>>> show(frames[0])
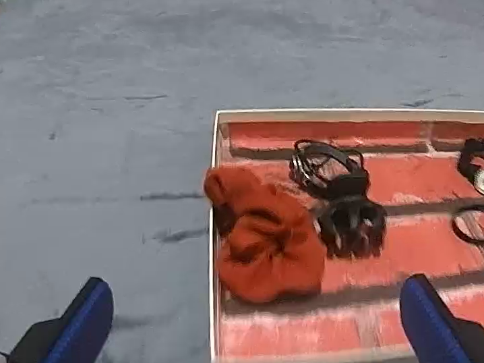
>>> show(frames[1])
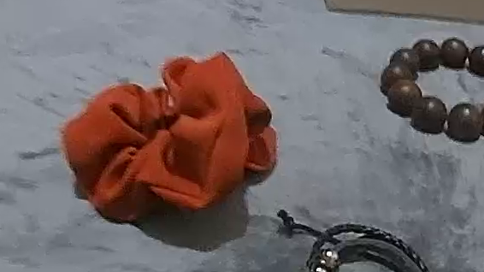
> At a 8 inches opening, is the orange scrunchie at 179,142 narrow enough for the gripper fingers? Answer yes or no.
Yes
